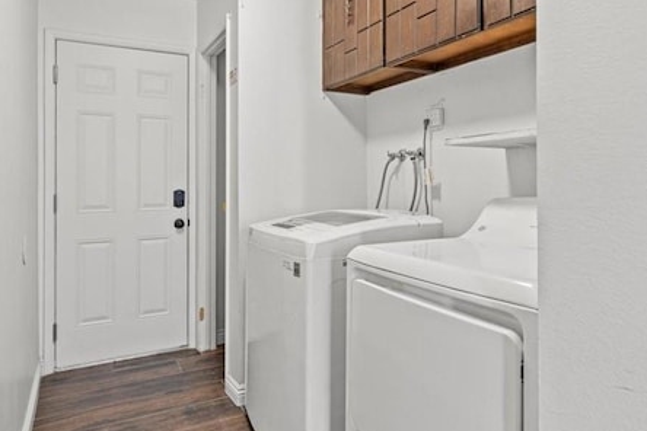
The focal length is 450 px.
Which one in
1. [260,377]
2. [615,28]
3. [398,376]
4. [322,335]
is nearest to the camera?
[615,28]

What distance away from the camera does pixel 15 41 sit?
1686mm

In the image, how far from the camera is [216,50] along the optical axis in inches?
113

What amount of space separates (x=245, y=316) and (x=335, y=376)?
772 millimetres

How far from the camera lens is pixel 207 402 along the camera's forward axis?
2378 millimetres

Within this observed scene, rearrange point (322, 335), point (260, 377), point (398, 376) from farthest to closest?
point (260, 377) → point (322, 335) → point (398, 376)

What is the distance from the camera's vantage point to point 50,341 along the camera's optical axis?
2.70 metres

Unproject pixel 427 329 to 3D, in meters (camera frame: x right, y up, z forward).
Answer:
(0.25, -0.27, 1.11)

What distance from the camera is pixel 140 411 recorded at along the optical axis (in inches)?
88.8

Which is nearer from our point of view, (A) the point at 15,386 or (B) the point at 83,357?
(A) the point at 15,386

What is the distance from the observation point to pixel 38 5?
102 inches

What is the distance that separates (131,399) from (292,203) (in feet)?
4.39

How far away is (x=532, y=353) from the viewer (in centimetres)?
90

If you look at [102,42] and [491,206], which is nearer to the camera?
[491,206]

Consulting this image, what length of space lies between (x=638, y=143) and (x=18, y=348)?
2.07 m

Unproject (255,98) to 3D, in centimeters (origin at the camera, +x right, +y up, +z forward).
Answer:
(-36, 62, 235)

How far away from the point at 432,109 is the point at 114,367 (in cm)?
241

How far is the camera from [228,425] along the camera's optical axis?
2168 millimetres

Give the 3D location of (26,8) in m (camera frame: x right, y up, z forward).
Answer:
(-1.43, 1.00, 2.05)

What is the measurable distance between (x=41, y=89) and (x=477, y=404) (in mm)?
2846

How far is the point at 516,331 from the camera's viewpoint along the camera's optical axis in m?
0.94

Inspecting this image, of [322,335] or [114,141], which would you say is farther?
[114,141]

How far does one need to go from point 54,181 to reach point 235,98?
4.26 ft
